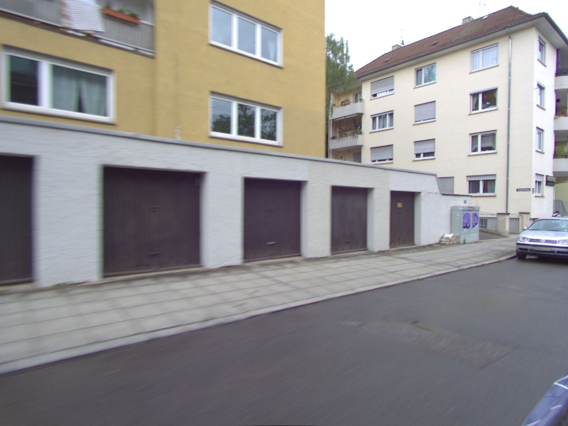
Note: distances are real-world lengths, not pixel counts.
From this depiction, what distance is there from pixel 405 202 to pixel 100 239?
421 inches

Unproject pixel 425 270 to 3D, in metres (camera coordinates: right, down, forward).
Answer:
(3.59, 1.41, 8.98)

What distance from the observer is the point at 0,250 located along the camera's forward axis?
18.6 feet

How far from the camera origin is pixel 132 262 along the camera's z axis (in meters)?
7.00

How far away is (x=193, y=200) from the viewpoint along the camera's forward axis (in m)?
7.85

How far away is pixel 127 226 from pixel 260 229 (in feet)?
10.6

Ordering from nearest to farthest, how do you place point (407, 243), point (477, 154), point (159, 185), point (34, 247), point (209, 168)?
point (34, 247) < point (159, 185) < point (209, 168) < point (407, 243) < point (477, 154)

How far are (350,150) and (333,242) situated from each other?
26326mm

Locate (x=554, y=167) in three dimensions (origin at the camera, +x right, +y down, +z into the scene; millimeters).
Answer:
(19708, -3177, 25702)

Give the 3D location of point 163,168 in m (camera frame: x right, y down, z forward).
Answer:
(-2.44, -0.88, 7.13)

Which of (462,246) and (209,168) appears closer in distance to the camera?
(209,168)

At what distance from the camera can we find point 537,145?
903 inches

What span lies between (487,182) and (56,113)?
103 ft

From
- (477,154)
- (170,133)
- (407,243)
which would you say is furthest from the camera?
(477,154)

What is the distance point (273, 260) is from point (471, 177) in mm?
22097

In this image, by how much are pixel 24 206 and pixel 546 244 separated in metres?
13.6

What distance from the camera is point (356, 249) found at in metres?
11.5

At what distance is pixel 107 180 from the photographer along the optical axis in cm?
667

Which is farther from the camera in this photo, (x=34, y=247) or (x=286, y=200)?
(x=286, y=200)

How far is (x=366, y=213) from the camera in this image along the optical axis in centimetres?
1192

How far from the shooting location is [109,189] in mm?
6706

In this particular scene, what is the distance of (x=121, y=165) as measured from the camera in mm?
6606

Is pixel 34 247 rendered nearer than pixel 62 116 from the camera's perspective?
Yes
